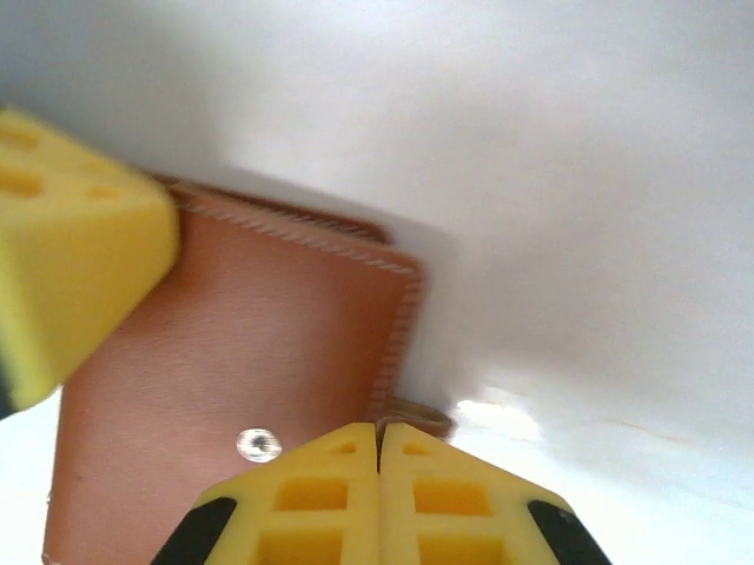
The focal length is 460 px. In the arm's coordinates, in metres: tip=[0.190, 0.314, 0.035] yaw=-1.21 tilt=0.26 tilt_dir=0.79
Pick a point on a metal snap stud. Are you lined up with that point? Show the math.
Metal snap stud: at (257, 444)
Going straight down, the gripper lands at: (387, 416)
Offset right in the picture ≈ -0.031 m
Offset up in the picture ≈ -0.010 m
Picture right, in the arm's axes = (cos(yaw), sin(yaw)) = (cos(-1.21), sin(-1.21)) = (0.353, -0.936)
Picture up, in the arm's axes = (-sin(yaw), cos(yaw)) = (0.936, 0.353)
Move = offset right × picture right + offset up × picture up = -0.031 × (0.353, -0.936) + (-0.010) × (0.936, 0.353) = (-0.020, 0.025) m
Target = tip + move = (0.190, 0.314) + (-0.020, 0.025) = (0.170, 0.339) m
Distance to move = √((-0.020)² + 0.025²) = 0.032 m
Lined up (within 0.02 m)? 0.032 ≥ 0.02, so no
